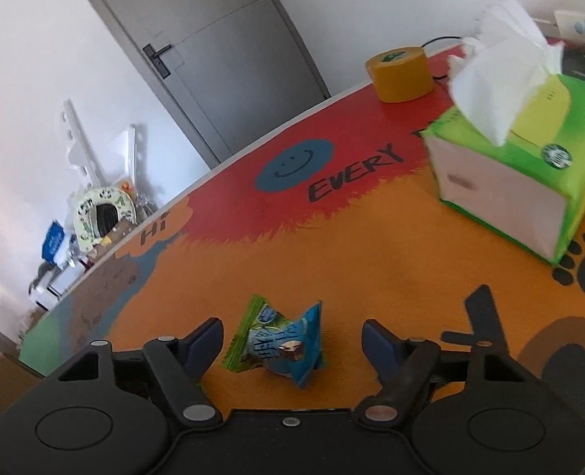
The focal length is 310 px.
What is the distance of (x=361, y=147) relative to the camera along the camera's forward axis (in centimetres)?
29.6

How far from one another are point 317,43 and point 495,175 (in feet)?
5.248

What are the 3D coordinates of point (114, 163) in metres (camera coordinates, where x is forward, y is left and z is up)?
(1.580, 1.047, 0.447)

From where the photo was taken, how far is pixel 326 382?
0.501ft

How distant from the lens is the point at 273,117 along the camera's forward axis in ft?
5.834

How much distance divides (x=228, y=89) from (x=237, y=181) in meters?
1.490

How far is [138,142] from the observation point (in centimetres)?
158.6

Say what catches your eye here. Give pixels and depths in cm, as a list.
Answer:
- yellow tape roll (400, 75): 30.8 cm
- green tissue box (518, 176): 11.5 cm

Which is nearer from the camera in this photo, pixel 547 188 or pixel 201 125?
pixel 547 188

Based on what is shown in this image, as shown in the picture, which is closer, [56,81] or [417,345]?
[417,345]

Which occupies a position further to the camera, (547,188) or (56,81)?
(56,81)

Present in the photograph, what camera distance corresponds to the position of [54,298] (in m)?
1.763

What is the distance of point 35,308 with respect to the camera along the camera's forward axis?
1.843 meters

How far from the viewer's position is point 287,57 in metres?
1.598

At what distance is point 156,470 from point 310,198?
253mm

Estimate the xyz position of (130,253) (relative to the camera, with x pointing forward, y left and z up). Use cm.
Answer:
(39.8, 23.0, -2.1)

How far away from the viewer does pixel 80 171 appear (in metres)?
1.455

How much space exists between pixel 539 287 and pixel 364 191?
6.14 inches
